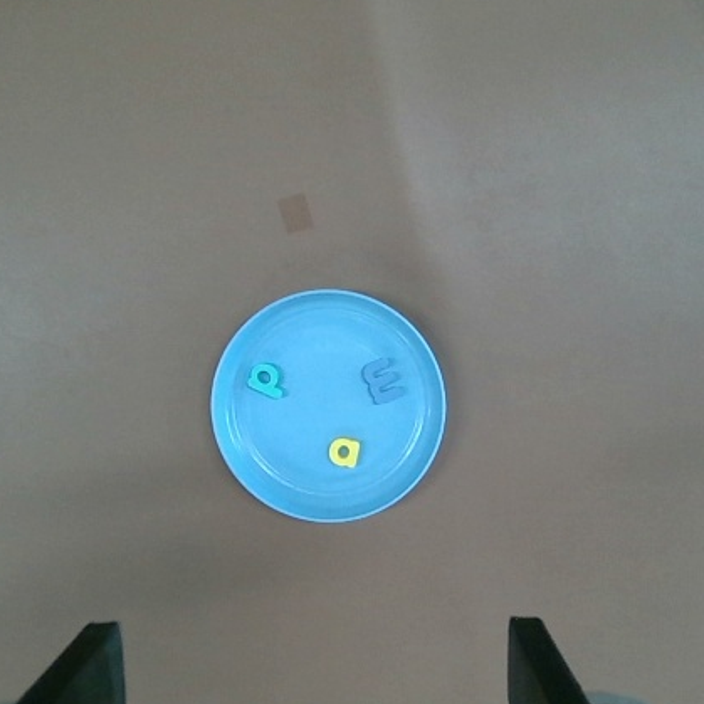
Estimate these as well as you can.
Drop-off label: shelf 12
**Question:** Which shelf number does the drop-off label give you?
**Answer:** The label says shelf 12.

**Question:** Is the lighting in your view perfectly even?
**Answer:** No, the surface has soft shadows and some lighter, shinier patches.

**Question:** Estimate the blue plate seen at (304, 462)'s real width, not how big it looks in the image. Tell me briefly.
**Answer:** Roughly 19.9 cm.

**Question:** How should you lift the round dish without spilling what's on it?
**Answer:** Grip the rim, keep it level

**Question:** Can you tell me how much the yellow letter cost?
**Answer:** I can't tell its price from a photo.

